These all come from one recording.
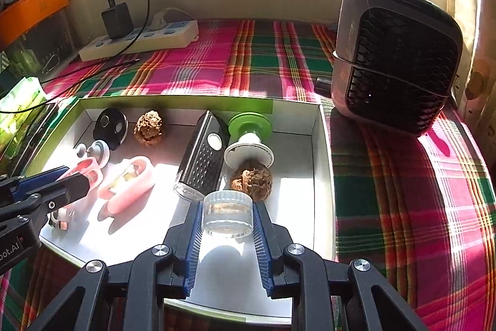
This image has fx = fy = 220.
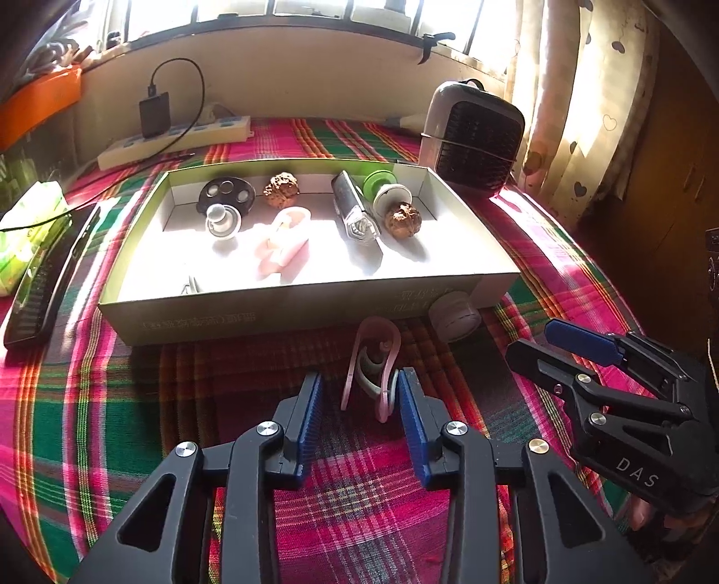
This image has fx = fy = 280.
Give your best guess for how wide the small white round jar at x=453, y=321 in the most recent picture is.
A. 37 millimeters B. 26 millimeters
B

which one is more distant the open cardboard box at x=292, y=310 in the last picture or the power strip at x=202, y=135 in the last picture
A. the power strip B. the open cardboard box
A

